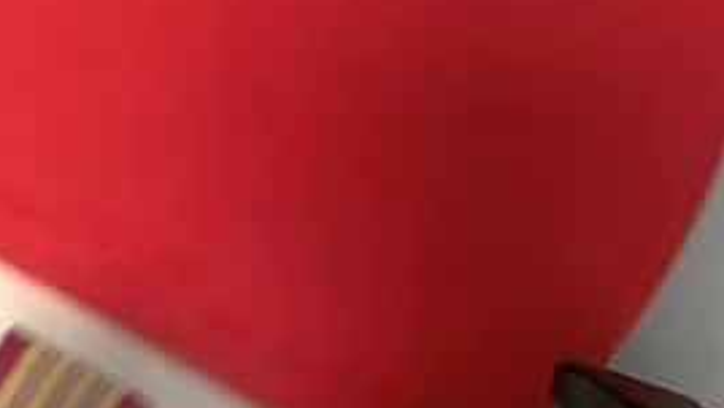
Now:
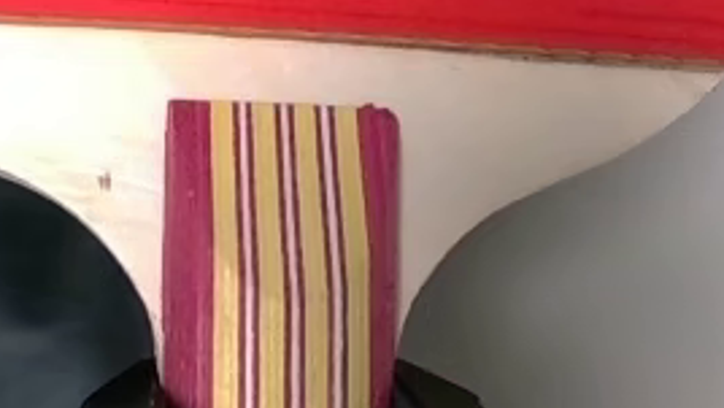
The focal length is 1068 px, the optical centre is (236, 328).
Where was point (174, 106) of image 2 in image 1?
moved
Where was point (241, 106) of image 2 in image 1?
moved
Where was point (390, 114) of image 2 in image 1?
moved
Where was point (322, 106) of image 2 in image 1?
moved
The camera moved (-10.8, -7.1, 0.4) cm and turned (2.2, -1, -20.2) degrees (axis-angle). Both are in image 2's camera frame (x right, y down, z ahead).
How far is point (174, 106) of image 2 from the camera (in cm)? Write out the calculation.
Same point in image 1: it moved, so can't triangulate
Estimated depth ≈ 12.2 cm
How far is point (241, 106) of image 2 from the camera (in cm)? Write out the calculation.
Same point in image 1: it moved, so can't triangulate
Estimated depth ≈ 12.1 cm
